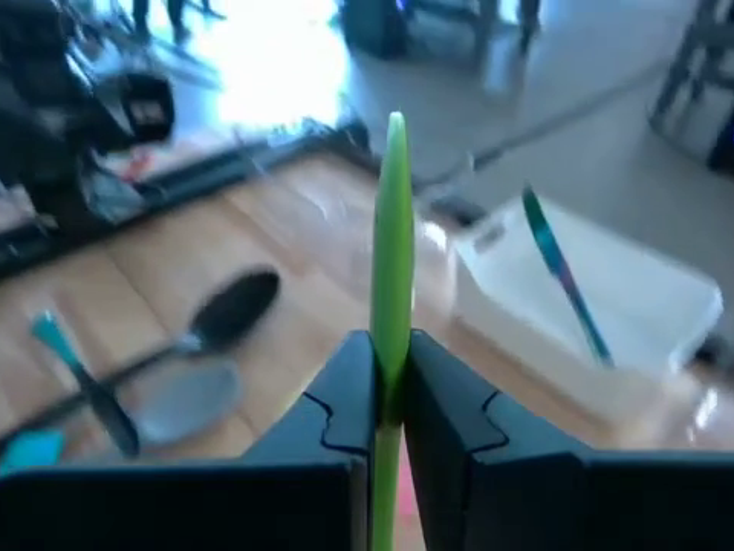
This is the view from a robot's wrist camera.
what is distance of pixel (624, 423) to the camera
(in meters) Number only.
0.423

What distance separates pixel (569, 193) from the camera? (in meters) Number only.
2.285

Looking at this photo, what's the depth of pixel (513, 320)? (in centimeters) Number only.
43.7

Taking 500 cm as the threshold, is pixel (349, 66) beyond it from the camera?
no

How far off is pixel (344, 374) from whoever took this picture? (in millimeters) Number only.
83

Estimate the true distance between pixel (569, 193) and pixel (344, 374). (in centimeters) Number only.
241.6

